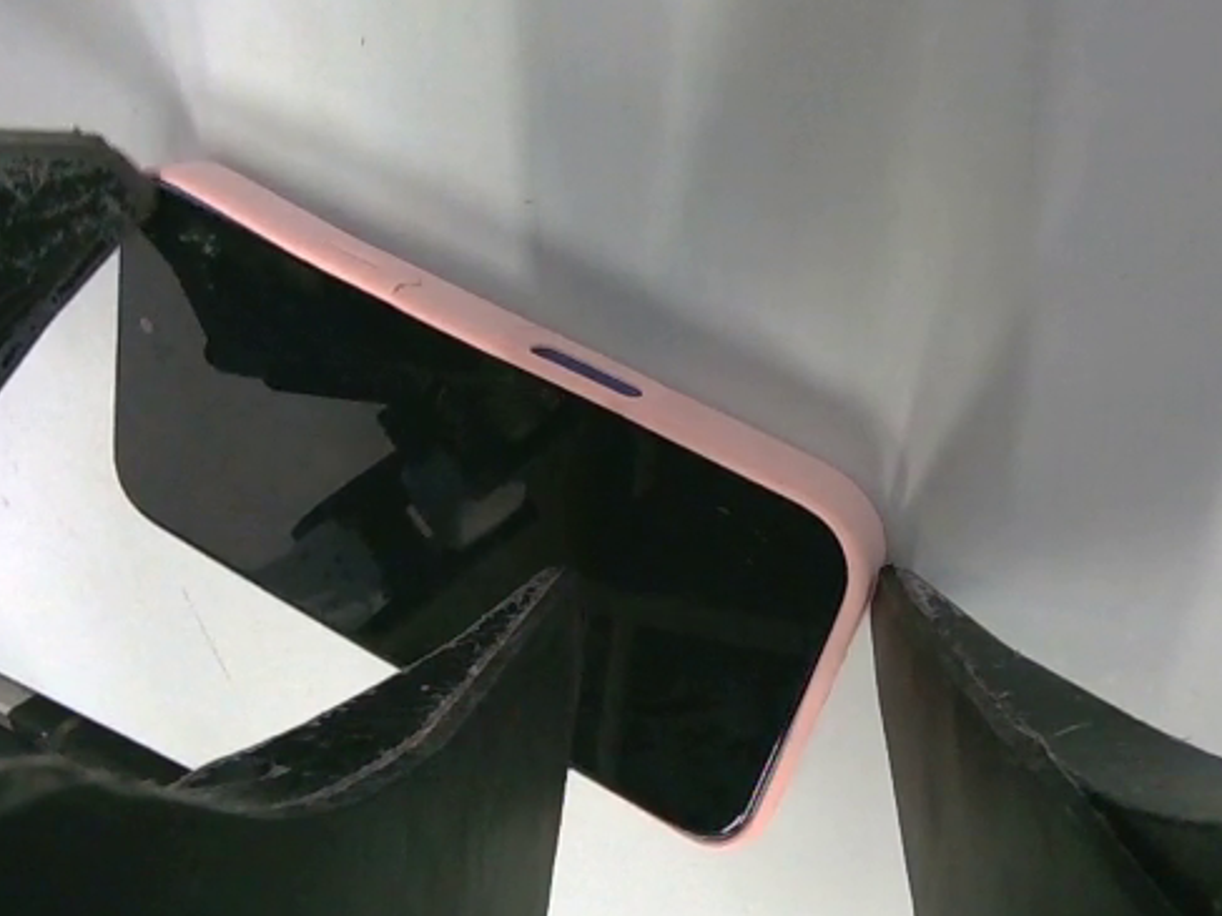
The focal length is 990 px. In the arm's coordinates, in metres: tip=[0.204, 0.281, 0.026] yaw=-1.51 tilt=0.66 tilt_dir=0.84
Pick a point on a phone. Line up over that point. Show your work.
Phone: pixel (352, 430)
Where the gripper would land: (742, 576)
Error right in the picture ≈ -0.074 m
Error up in the picture ≈ 0.014 m
Picture right, in the arm's axes = (cos(yaw), sin(yaw)) = (cos(-1.51), sin(-1.51)) = (0.061, -0.998)
Picture up, in the arm's axes = (-sin(yaw), cos(yaw)) = (0.998, 0.061)
Move = error right × picture right + error up × picture up = -0.074 × (0.061, -0.998) + 0.014 × (0.998, 0.061) = (0.009, 0.075) m
Goal = tip + move = (0.204, 0.281) + (0.009, 0.075) = (0.213, 0.356) m
Distance to move = √(0.009² + 0.075²) = 0.076 m
Lined up before moving (within 0.02 m)? 0.076 ≥ 0.02, so no
